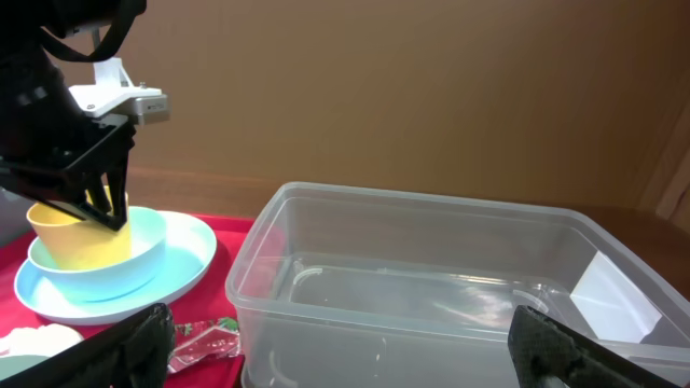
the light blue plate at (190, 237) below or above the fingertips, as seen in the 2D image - Above.
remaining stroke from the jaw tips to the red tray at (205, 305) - 0.188 m.
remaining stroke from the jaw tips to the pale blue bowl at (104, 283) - 0.172 m.
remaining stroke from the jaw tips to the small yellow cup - 0.196 m.
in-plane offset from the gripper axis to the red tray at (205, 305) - Left: 0.133 m, then down: 0.167 m.
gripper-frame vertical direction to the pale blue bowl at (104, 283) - Down.
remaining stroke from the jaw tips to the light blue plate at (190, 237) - 0.288 m.
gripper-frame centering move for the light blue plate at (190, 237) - Left: 0.185 m, then down: 0.153 m.
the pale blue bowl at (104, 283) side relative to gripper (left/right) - Left.
